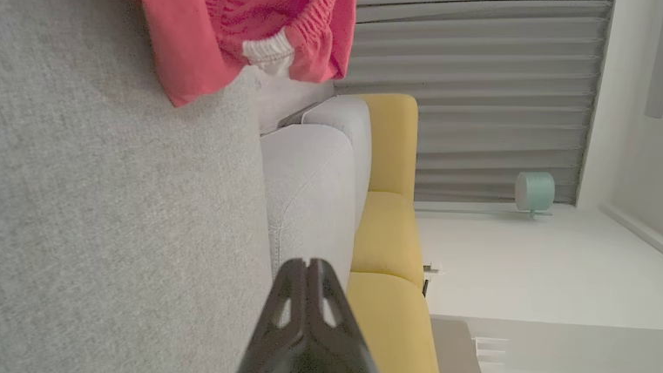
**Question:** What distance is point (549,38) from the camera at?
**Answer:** ~135 inches

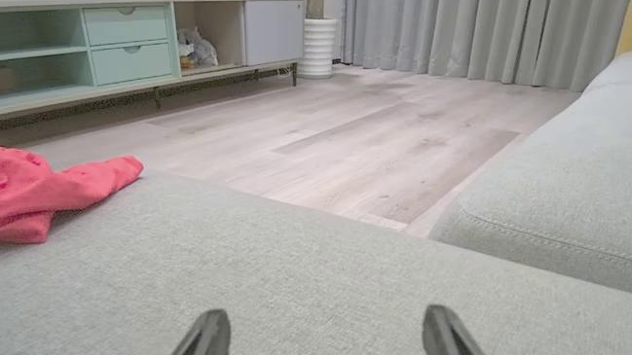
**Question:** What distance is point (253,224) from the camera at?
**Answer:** ~16 inches

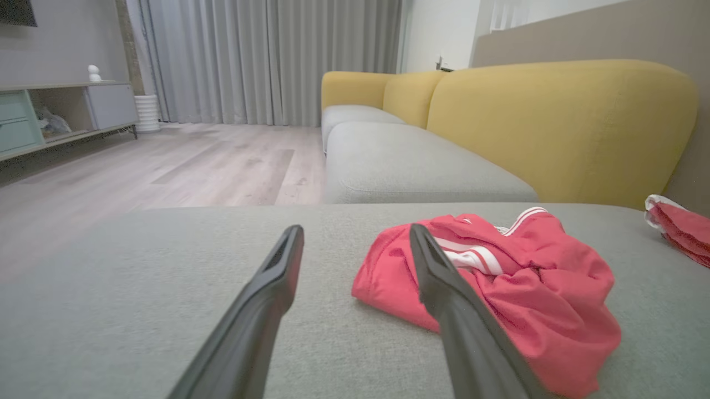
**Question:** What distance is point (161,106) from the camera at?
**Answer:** ~127 inches

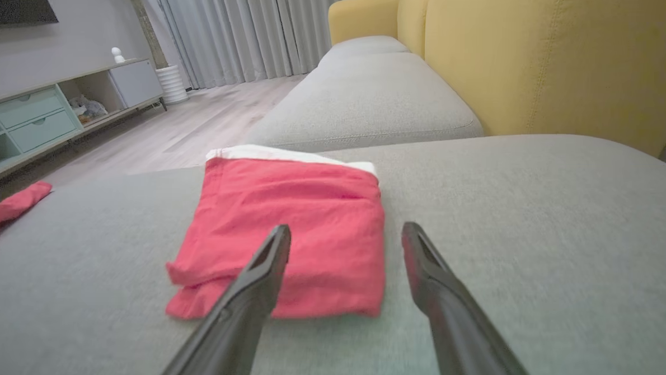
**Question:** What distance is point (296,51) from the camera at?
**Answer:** ~136 inches

